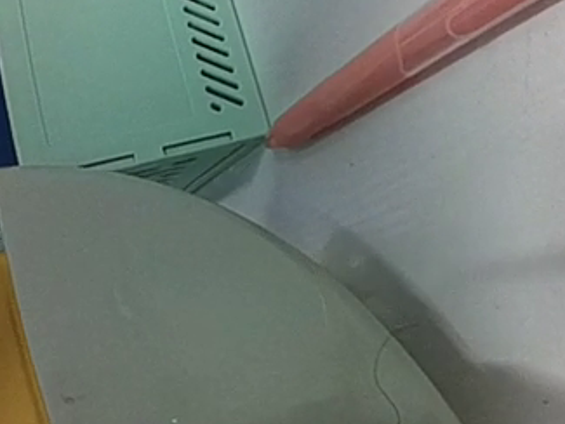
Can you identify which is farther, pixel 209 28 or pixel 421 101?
pixel 209 28

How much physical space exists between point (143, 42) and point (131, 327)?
11.7 cm

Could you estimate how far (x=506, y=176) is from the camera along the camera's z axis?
0.116 metres

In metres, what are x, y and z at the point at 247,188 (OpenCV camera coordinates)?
(-0.015, -0.010, 0.248)

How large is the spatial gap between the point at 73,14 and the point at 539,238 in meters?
0.165

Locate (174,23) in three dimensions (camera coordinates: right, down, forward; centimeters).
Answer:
(-3.9, -6.7, 20.4)

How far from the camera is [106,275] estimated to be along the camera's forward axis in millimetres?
125

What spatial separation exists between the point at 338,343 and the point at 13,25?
150mm

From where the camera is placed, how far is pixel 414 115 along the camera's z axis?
0.138 meters

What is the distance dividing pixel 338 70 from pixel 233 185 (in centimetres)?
12.1

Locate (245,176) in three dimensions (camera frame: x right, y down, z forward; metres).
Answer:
(-0.015, -0.015, 0.246)

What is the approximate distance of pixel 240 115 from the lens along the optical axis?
209 mm

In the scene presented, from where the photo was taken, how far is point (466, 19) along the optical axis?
0.105 meters

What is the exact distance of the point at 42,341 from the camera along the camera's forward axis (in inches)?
4.36

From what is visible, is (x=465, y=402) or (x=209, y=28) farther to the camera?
(x=209, y=28)

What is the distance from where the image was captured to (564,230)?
0.105m

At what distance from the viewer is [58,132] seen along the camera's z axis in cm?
18.4

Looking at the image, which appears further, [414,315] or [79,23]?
[79,23]

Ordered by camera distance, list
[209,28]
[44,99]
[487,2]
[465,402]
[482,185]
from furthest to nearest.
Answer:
[209,28] > [44,99] > [465,402] > [482,185] > [487,2]

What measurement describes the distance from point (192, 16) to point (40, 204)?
10.4 centimetres

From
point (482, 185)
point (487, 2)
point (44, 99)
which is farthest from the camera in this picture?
point (44, 99)

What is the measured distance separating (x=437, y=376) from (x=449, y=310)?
2.5cm

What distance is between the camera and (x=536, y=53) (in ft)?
0.326
